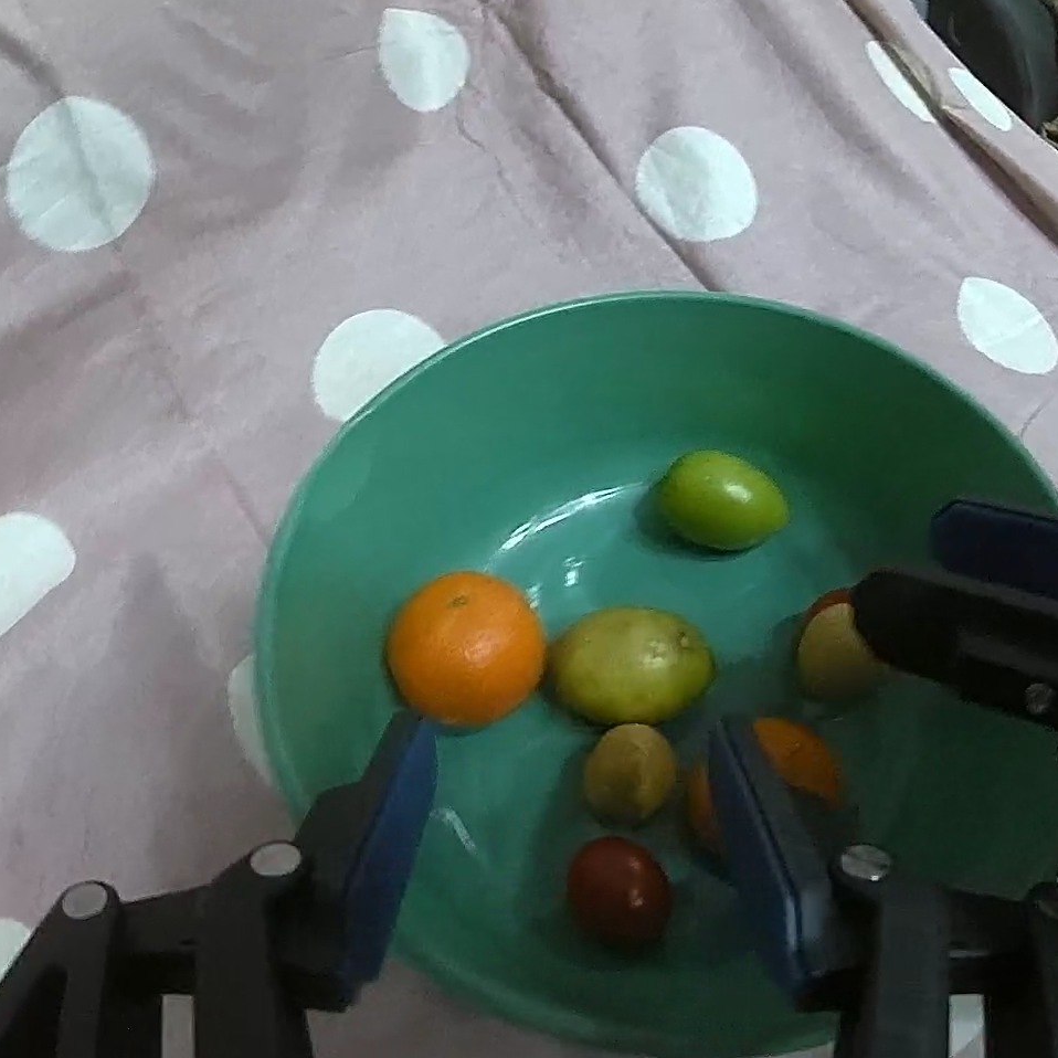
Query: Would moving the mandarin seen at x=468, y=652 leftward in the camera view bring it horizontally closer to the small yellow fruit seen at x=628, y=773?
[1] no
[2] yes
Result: 1
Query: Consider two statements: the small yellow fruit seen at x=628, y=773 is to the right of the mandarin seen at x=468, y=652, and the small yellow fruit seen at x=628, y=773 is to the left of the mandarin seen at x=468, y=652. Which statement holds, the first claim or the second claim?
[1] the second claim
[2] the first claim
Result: 2
